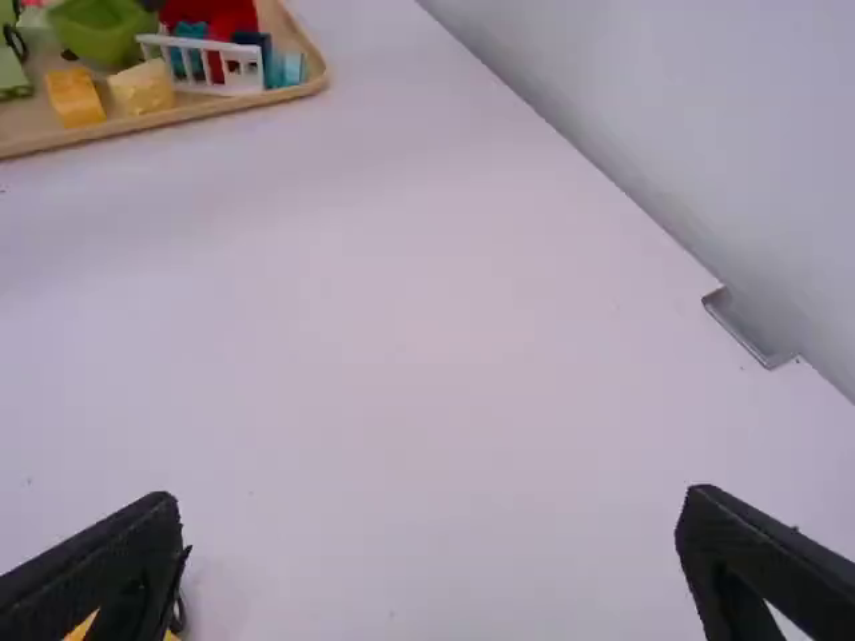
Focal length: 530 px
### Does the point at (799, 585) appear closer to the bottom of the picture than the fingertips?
yes

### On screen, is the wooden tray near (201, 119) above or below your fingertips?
above

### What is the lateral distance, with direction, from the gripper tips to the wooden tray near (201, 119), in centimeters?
19.4 cm left

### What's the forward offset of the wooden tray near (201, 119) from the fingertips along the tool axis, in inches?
approx. 15.7 in

